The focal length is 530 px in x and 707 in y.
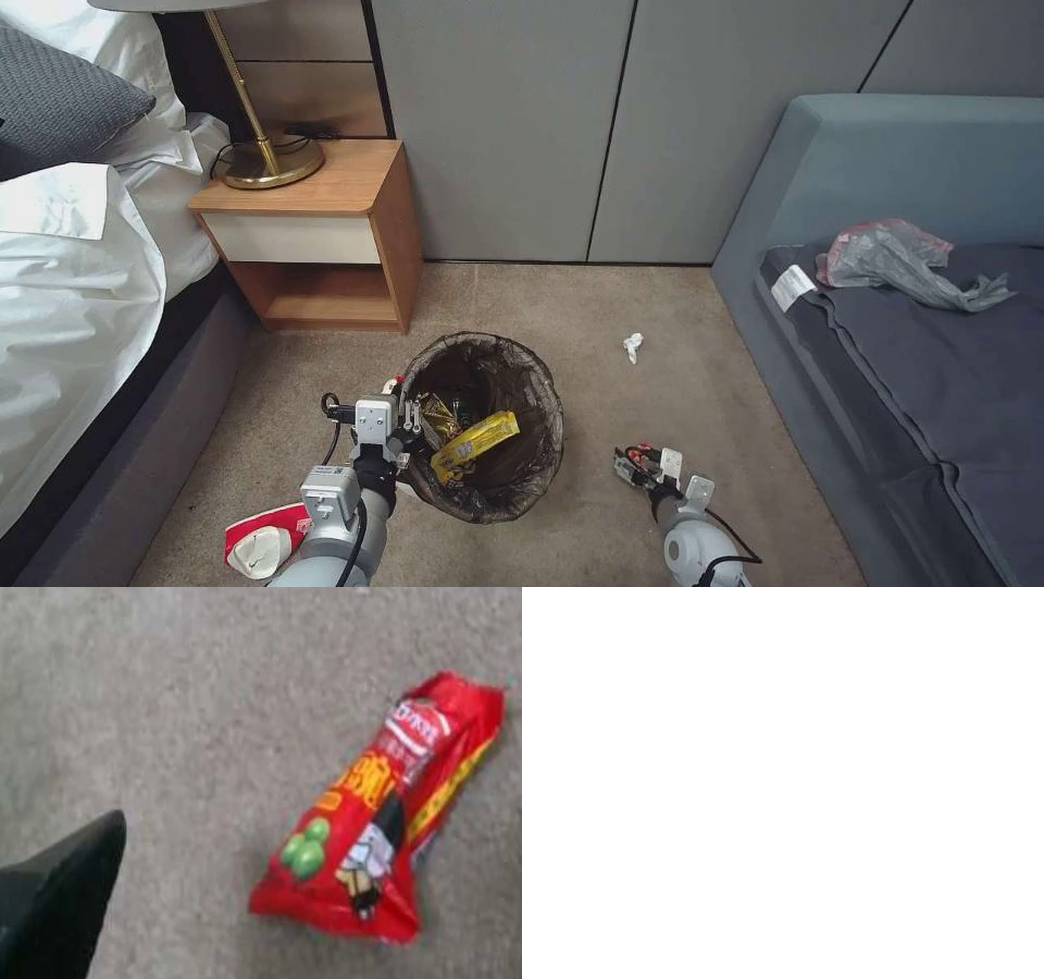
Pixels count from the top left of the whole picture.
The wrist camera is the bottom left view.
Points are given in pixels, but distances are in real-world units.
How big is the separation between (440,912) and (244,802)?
0.215ft

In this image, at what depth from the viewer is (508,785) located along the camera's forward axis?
148 mm

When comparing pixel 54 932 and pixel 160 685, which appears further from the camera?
pixel 160 685

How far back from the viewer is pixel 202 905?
0.542 ft

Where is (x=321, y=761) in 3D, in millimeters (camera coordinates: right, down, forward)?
(19, -5, 168)

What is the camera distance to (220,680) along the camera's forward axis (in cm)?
18.9

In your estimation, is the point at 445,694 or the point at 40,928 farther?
the point at 445,694

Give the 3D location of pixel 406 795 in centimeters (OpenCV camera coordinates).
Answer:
(4.0, 0.3, 14.2)

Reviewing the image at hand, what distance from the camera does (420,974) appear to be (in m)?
0.140

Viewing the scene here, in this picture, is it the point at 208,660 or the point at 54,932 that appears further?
the point at 208,660

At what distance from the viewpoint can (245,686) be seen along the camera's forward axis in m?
0.185

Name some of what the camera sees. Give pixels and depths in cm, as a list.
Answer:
- red snack wrapper (380, 813): 13.8 cm

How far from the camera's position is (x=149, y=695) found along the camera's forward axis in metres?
0.197

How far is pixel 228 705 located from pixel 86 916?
90 mm

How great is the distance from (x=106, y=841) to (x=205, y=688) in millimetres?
83

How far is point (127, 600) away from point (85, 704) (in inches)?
1.39

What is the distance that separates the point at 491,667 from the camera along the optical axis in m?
0.161

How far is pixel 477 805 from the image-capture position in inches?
5.87
